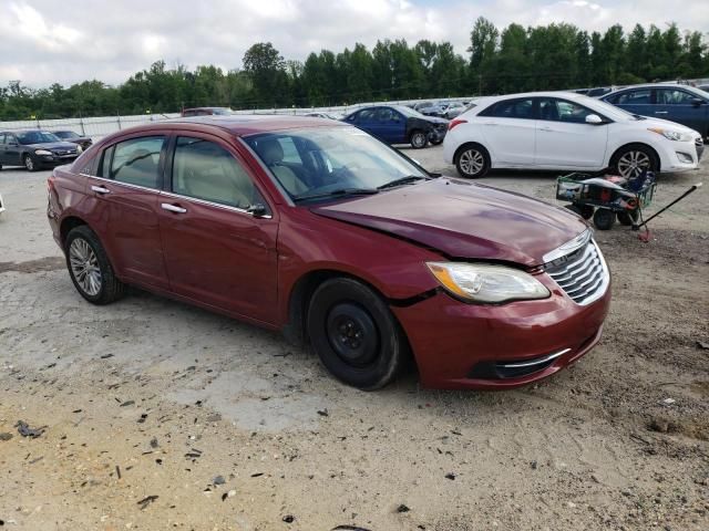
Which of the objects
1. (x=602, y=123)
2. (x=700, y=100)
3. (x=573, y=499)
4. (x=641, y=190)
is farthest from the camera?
(x=700, y=100)

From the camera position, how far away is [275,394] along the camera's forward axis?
3.76m

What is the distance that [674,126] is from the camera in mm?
10406

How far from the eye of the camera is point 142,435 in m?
3.38

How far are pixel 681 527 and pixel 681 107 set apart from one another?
14990 mm

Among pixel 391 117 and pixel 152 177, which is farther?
pixel 391 117

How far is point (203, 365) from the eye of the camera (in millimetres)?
4199

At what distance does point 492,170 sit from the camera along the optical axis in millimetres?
12773

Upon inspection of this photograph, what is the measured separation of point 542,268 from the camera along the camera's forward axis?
129 inches

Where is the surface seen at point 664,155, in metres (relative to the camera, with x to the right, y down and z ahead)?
(5.23, -1.86, 10.12)

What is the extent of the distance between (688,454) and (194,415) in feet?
8.75

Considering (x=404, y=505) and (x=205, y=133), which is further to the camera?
(x=205, y=133)

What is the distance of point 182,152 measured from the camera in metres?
4.51

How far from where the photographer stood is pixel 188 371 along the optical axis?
13.5 ft

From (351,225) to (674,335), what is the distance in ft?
8.37

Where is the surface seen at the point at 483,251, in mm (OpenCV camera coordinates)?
(697, -75, 3232)

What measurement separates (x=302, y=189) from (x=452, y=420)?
5.75 feet

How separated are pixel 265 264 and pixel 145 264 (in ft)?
4.68

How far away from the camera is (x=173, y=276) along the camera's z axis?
4570mm

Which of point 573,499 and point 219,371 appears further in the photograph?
point 219,371

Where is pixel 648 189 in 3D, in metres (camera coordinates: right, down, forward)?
(3.65, -0.94, 7.43)

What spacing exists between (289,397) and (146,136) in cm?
252

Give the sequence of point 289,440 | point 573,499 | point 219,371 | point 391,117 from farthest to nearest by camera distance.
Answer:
point 391,117 → point 219,371 → point 289,440 → point 573,499
